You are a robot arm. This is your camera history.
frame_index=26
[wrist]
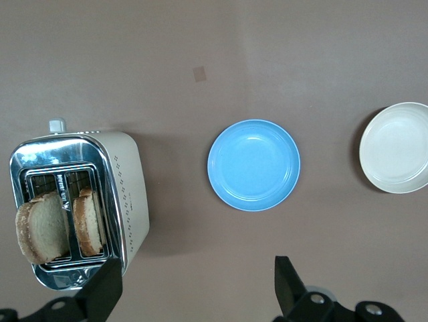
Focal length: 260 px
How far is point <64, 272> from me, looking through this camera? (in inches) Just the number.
16.1

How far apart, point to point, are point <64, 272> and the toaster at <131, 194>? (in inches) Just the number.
6.1

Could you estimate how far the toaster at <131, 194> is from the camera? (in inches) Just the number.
18.1

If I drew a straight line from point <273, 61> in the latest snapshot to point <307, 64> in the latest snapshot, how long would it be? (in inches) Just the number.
2.9

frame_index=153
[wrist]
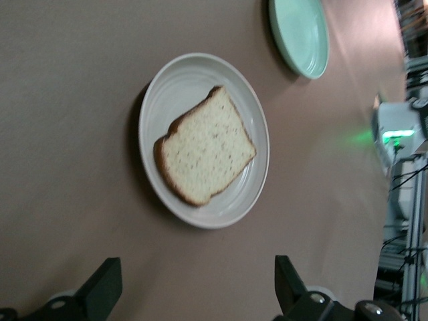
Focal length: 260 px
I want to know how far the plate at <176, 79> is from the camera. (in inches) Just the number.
11.3

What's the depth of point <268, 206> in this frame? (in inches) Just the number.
15.9

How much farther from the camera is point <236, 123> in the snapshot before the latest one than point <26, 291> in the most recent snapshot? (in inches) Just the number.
14.7

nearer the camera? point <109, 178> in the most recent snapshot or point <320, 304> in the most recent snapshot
point <320, 304> in the most recent snapshot

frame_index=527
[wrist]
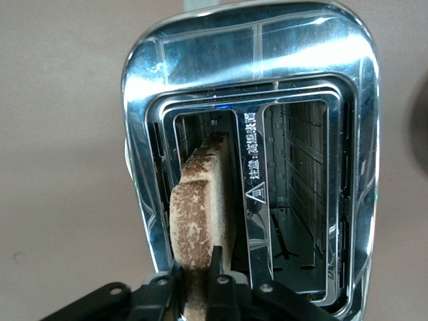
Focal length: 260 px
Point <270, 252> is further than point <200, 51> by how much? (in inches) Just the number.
1.4

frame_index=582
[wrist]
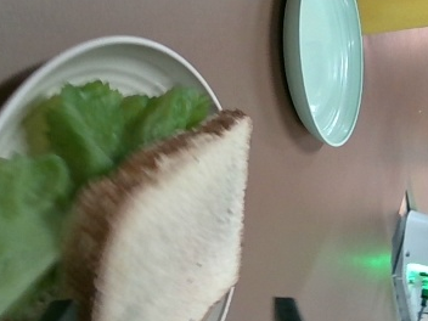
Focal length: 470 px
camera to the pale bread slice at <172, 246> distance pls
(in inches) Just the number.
8.1

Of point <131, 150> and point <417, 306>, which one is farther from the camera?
point <417, 306>

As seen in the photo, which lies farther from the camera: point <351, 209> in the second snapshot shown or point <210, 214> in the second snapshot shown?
point <351, 209> in the second snapshot shown

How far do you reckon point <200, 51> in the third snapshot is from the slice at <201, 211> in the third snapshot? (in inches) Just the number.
3.4

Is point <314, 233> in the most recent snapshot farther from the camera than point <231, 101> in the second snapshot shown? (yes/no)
Yes

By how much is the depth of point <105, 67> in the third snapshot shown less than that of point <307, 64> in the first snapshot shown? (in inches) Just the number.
9.0

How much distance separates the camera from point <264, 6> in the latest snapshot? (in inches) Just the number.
16.1

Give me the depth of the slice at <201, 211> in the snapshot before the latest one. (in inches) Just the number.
5.1

